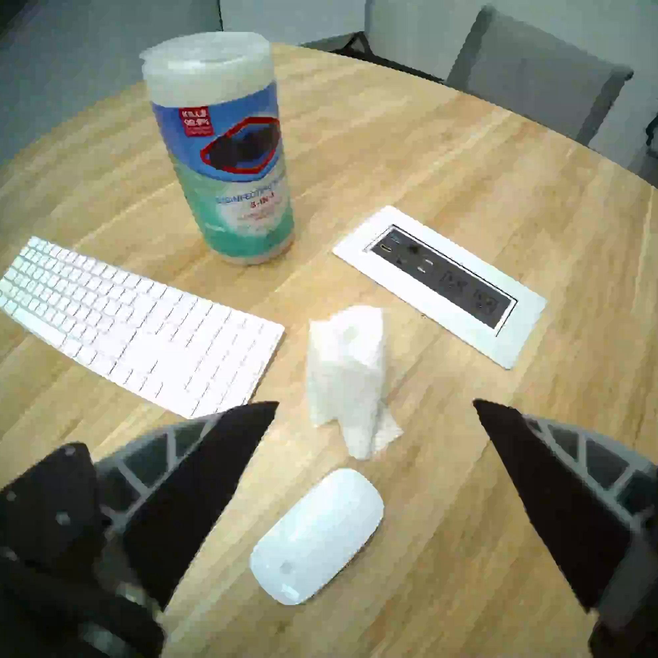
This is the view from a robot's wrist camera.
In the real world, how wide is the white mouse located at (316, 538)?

~58 mm.

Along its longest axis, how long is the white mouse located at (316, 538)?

~112 mm.

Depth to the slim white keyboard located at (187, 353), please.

~298 mm.

